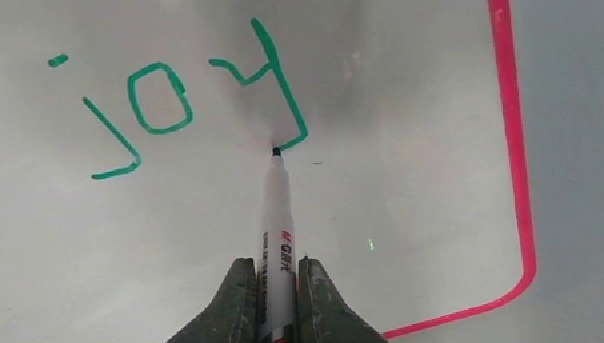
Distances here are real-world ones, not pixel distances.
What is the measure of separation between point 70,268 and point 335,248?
105 millimetres

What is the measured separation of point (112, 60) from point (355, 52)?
6.9 cm

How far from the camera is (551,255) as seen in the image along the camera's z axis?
25.1 centimetres

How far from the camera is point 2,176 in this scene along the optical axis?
0.613 ft

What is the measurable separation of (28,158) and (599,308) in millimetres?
261

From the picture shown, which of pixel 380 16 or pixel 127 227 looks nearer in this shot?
pixel 380 16

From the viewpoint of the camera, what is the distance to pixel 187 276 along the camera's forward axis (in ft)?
0.755

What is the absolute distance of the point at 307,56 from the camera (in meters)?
0.167

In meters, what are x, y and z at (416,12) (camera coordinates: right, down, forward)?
(0.031, -0.043, 0.161)

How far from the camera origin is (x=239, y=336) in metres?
0.089

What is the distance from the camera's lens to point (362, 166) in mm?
198

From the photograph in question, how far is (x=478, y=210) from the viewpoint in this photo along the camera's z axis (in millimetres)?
218

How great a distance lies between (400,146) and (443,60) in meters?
0.033

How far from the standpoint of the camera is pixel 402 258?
23.4 centimetres

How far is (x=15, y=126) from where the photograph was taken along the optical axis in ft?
0.570

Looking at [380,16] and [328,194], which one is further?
[328,194]

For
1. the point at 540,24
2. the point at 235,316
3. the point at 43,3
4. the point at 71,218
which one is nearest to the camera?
the point at 235,316

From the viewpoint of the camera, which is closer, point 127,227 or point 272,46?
point 272,46

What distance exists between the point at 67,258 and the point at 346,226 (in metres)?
0.108

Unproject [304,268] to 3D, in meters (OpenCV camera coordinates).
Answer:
(0.000, 0.022, 0.127)

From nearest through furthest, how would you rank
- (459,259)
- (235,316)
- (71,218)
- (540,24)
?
(235,316) < (540,24) < (71,218) < (459,259)

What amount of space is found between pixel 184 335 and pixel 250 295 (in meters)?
0.020

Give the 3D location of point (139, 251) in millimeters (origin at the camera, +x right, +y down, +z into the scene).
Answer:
(-63, 31, 217)
